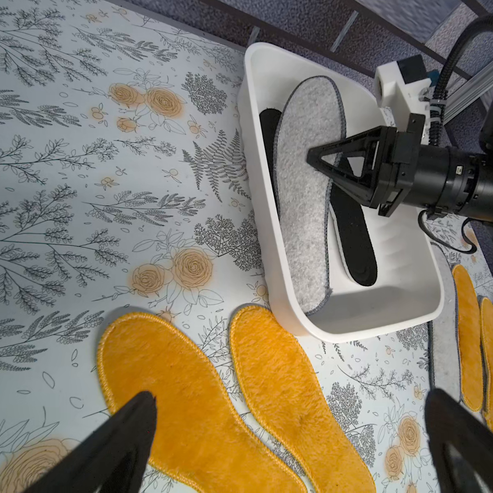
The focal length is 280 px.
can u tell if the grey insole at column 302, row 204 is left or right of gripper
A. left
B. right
B
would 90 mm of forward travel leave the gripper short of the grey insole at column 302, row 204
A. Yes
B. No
A
